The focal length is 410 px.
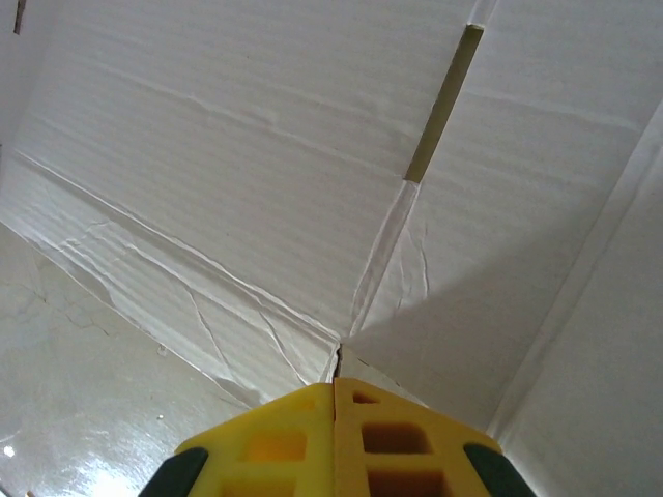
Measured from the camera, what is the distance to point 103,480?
214 mm

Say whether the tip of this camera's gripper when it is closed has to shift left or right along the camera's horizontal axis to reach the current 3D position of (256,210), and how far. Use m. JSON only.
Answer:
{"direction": "left", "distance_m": 0.026}

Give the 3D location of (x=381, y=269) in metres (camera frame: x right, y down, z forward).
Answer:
(0.017, 0.006, 0.122)

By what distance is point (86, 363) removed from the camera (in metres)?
0.206

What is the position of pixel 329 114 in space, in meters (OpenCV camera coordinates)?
(0.001, -0.042, 0.126)

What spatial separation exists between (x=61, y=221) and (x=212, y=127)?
105mm

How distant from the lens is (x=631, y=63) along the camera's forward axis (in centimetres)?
9.1

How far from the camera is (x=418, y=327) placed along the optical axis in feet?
0.386

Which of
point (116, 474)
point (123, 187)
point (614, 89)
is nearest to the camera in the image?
point (614, 89)

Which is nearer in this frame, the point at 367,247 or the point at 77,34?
the point at 367,247

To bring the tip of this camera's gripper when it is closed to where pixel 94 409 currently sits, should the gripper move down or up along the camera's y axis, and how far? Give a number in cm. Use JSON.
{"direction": "down", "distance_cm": 4.8}

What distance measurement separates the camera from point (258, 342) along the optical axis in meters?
0.148

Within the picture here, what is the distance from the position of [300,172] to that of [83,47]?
0.122 metres

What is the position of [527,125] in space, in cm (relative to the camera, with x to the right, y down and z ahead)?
(5.0, -3.1, 10.1)

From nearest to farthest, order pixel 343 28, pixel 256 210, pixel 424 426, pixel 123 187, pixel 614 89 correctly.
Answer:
pixel 424 426 < pixel 614 89 < pixel 343 28 < pixel 256 210 < pixel 123 187

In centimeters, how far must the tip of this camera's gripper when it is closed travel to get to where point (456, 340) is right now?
4.1

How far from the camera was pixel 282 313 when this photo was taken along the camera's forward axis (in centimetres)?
14.1

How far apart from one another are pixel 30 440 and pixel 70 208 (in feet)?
0.508

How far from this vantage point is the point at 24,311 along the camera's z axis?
227 mm

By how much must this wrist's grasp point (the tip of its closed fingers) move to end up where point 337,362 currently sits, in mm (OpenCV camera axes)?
(2, 2, 39)

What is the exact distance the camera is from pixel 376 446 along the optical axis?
0.073 m

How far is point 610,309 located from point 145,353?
17.7cm

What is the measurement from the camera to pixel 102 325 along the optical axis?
19.6 centimetres

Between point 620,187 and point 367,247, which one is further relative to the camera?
point 367,247

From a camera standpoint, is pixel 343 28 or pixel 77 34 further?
pixel 77 34

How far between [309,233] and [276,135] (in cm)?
3.5

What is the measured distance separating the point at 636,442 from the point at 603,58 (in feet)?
0.300
